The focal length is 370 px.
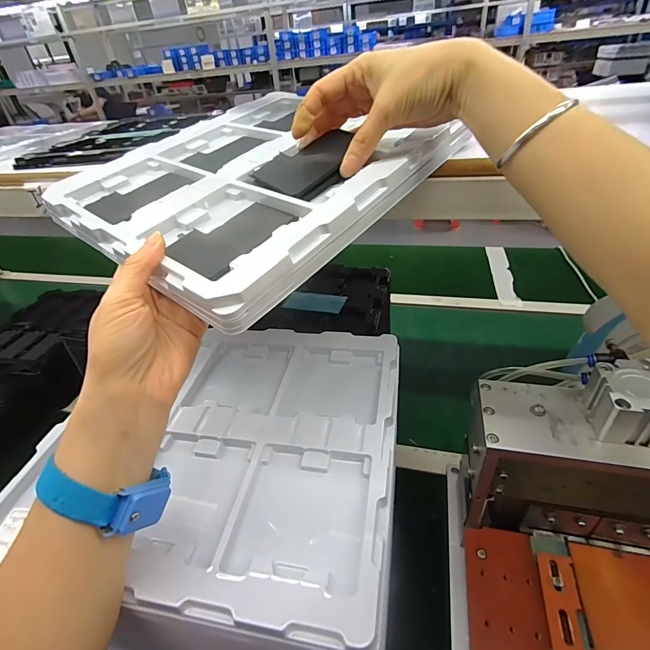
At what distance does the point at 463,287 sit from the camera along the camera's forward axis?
37.05 inches

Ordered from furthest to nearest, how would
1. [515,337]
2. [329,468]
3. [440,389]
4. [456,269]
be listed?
[456,269] > [515,337] > [440,389] > [329,468]

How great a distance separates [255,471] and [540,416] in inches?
9.97

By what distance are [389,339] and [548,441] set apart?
176mm

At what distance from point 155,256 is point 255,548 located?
0.705 ft

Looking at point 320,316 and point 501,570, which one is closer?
point 501,570

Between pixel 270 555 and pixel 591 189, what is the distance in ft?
1.03

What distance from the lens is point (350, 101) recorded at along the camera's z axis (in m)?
0.31

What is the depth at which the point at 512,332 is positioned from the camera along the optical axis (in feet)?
2.58

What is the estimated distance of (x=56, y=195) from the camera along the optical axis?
0.34 m

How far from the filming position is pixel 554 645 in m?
0.31

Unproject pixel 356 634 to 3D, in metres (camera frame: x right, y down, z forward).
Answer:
(0.018, 0.181, 0.219)

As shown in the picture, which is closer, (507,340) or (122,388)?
(122,388)

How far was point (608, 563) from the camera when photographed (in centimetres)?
34.9

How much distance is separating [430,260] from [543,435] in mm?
791

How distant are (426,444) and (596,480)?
0.30m

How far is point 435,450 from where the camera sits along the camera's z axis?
589mm

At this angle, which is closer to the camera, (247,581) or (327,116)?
(247,581)

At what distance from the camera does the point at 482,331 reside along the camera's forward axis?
812mm

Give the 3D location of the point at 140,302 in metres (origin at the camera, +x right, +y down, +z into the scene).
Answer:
(-0.116, -0.014, 0.235)

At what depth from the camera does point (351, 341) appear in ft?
1.40

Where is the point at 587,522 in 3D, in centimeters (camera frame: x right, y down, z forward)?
(25.1, 18.8, 35.8)

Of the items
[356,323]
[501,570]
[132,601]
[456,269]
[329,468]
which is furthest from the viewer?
[456,269]
